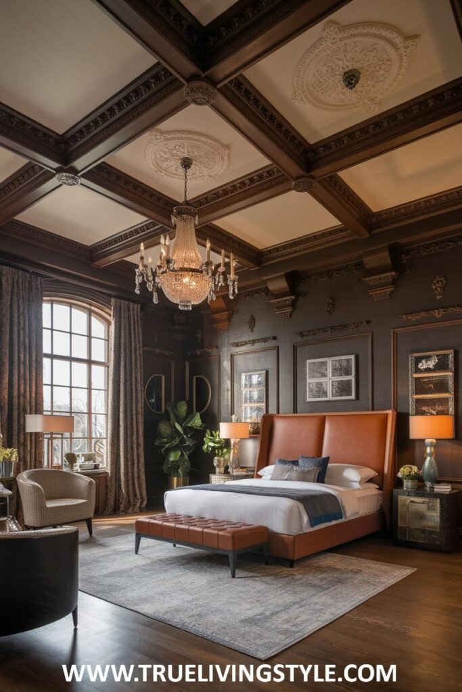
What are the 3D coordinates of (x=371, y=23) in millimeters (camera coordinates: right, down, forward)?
(881, -2032, 3320)

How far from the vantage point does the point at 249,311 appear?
27.0ft

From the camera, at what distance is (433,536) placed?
546cm

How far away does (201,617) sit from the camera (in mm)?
3494

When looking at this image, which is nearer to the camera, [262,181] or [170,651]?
[170,651]

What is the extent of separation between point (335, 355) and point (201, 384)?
102 inches

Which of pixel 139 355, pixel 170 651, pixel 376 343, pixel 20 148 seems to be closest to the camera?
pixel 170 651

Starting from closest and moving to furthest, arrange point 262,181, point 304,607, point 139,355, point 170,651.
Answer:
point 170,651
point 304,607
point 262,181
point 139,355

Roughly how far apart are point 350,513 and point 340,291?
303cm

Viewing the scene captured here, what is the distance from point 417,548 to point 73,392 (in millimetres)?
4960

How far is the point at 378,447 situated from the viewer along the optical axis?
20.7 ft

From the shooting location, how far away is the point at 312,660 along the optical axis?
2867 mm

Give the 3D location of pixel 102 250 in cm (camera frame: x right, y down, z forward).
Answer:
(-174, -130, 715)

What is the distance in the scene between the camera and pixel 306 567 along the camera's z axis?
15.5ft

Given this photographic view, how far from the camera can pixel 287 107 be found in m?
4.14

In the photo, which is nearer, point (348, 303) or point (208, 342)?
point (348, 303)

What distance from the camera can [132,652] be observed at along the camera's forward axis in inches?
117

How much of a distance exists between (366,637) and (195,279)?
303cm

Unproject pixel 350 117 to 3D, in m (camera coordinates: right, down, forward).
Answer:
(0.98, -1.87, 4.32)

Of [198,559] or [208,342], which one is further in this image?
[208,342]

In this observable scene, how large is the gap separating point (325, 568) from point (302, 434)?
8.08ft

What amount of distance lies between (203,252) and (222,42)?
4152 mm

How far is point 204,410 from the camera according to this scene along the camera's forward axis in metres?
8.65
